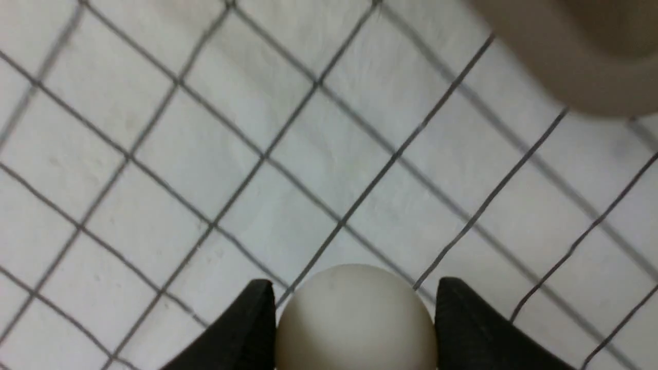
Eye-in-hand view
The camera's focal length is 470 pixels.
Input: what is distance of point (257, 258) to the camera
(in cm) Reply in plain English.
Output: The estimated depth of point (257, 258) from the camera is 20.6 cm.
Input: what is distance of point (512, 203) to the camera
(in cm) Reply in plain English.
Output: The estimated depth of point (512, 203) from the camera is 20.3 cm.
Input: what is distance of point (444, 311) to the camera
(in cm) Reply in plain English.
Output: The estimated depth of point (444, 311) from the camera is 10.5 cm.
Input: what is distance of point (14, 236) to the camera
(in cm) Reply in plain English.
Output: The estimated depth of point (14, 236) from the camera is 20.0 cm.
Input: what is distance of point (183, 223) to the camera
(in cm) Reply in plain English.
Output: The estimated depth of point (183, 223) from the camera is 20.2 cm.
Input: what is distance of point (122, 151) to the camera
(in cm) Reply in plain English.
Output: The estimated depth of point (122, 151) from the camera is 19.2 cm.
